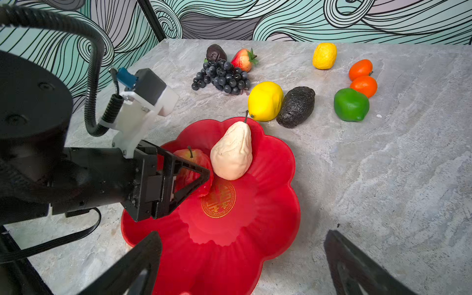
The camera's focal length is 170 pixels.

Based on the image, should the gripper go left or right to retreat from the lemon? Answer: Left
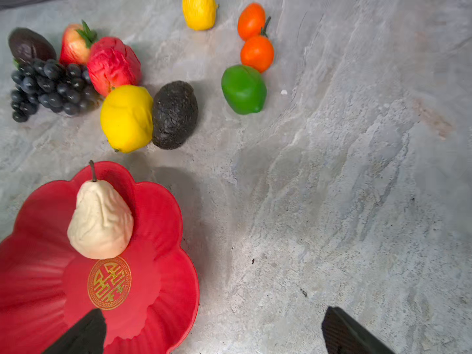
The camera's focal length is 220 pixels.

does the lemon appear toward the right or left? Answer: Left
